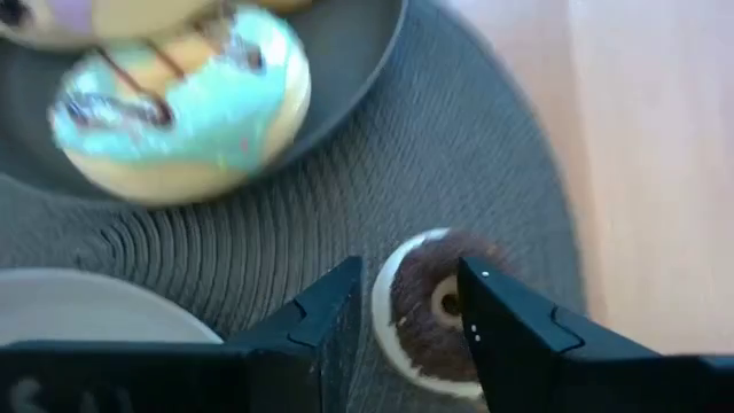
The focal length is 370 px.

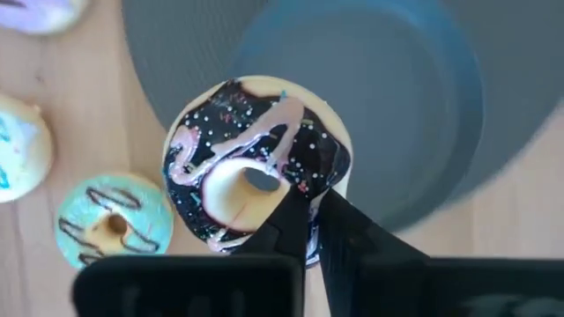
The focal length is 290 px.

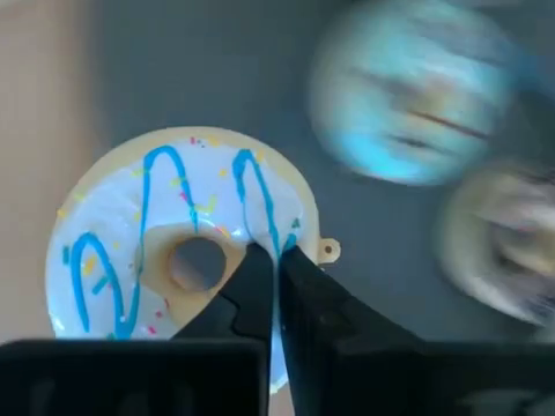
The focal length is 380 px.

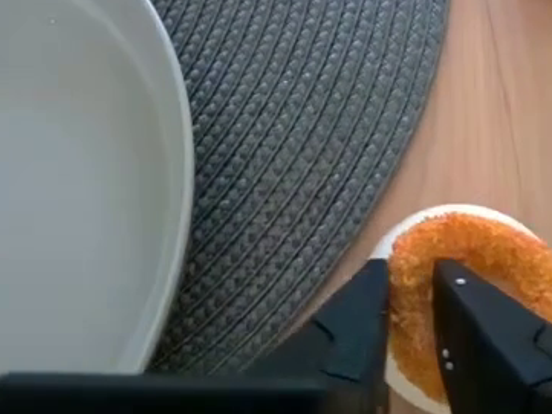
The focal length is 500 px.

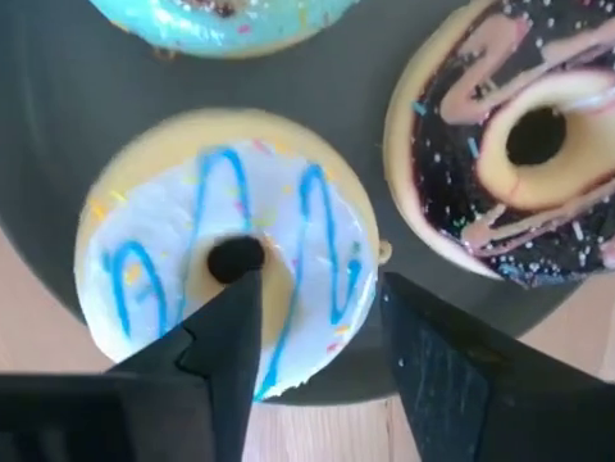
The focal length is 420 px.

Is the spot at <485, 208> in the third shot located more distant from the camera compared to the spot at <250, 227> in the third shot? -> yep
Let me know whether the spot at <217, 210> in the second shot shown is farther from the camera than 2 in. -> yep
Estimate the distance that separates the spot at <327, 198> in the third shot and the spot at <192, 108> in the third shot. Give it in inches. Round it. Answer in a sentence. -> The spot at <192, 108> in the third shot lies at a distance from the spot at <327, 198> in the third shot of about 3 in.
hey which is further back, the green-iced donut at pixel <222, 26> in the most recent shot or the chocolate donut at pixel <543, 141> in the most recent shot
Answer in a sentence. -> Out of the green-iced donut at pixel <222, 26> in the most recent shot and the chocolate donut at pixel <543, 141> in the most recent shot, the one further from the camera is the chocolate donut.
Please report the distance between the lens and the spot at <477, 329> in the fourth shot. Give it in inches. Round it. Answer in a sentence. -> The z-distance from the camera to the spot at <477, 329> in the fourth shot is 3 in.
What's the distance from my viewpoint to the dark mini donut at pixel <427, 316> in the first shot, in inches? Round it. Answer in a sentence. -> Measured from the camera, the dark mini donut at pixel <427, 316> in the first shot is 4 in away.
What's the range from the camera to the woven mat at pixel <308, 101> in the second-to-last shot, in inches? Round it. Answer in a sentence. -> The camera sees the woven mat at pixel <308, 101> in the second-to-last shot at a depth of 6 in.
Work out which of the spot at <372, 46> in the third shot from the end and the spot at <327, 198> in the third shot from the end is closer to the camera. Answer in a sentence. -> Of the spot at <372, 46> in the third shot from the end and the spot at <327, 198> in the third shot from the end, the one in front from the camera's view is the spot at <372, 46> in the third shot from the end.
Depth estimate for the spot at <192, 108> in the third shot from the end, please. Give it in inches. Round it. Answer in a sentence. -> The photo places the spot at <192, 108> in the third shot from the end at a depth of 7 in.
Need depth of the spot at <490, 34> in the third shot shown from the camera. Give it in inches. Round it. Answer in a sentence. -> From the lens, the spot at <490, 34> in the third shot shown is about 9 in away.
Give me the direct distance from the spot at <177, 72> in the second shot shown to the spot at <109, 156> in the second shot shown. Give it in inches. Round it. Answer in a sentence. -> Between the spot at <177, 72> in the second shot shown and the spot at <109, 156> in the second shot shown, the distance is 3 in.
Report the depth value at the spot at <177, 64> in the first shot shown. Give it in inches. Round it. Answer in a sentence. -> The depth of the spot at <177, 64> in the first shot shown is 5 in.
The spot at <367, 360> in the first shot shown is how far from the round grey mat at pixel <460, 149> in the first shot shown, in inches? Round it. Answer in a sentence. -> Between the round grey mat at pixel <460, 149> in the first shot shown and the spot at <367, 360> in the first shot shown, the distance is 4 in.
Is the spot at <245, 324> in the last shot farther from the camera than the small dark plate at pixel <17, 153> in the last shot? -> nope
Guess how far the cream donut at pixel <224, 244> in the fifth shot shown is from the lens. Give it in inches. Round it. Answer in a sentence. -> The distance between the lens and the cream donut at pixel <224, 244> in the fifth shot shown is 4 in.
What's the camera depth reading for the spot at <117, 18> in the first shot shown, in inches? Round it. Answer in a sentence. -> Seen from the camera, the spot at <117, 18> in the first shot shown lies at a depth of 5 in.
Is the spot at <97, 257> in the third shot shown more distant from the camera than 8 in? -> nope
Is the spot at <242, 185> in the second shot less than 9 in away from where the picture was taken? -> yep
